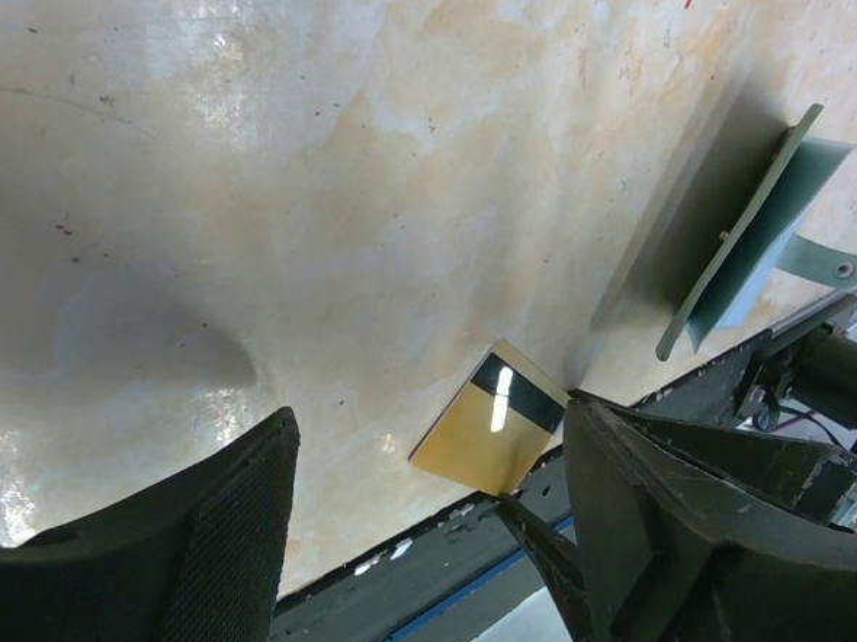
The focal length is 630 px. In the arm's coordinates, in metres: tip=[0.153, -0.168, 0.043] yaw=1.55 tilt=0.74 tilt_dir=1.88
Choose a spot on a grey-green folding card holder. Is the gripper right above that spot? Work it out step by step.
Grey-green folding card holder: at (766, 246)
Going straight down, the gripper lands at: (357, 350)
Error right in the image ≈ 0.199 m
Error up in the image ≈ -0.028 m (measured parallel to the ground, though from here the point appears above the landing spot)
Image right, in the arm's axes = (cos(yaw), sin(yaw)) = (cos(1.55), sin(1.55)) = (0.021, 1.000)
Image up, in the arm's axes = (-sin(yaw), cos(yaw)) = (-1.000, 0.021)
Move = error right · image right + error up · image up = 0.199 · (0.021, 1.000) + (-0.028) · (-1.000, 0.021) = (0.032, 0.198) m
Goal = tip + move = (0.153, -0.168) + (0.032, 0.198) = (0.185, 0.030) m
Length of the move = √(0.032² + 0.198²) = 0.201 m
Lined up (within 0.02 m)? 0.201 ≥ 0.02, so no
